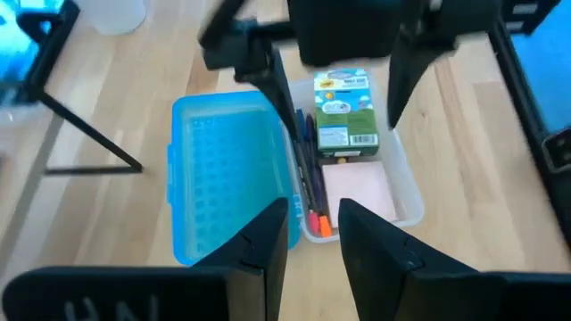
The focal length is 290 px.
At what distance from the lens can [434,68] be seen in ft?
1.42

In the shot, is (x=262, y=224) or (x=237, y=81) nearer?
(x=262, y=224)

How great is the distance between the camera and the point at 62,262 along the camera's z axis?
0.34 metres

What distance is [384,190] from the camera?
35.2 centimetres

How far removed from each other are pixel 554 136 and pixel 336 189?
26.6cm

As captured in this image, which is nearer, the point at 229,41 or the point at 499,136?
the point at 229,41

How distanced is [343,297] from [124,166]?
1.080 feet

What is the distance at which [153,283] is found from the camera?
0.03 metres

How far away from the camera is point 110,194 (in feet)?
1.24

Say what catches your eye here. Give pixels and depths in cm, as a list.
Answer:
- yellow-green crayon box (344, 116): 35.6 cm

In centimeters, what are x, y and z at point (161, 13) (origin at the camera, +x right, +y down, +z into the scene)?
(-23.4, -27.5, 52.7)

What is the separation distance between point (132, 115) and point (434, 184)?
1.422 ft

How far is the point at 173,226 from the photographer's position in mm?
311

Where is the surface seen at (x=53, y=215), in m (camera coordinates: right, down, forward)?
(-0.305, 0.068, 0.371)

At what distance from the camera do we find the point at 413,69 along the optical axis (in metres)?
0.20

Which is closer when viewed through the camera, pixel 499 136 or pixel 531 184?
pixel 531 184

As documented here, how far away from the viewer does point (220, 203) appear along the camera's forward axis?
350 mm

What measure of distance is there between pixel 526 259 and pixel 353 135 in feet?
0.76
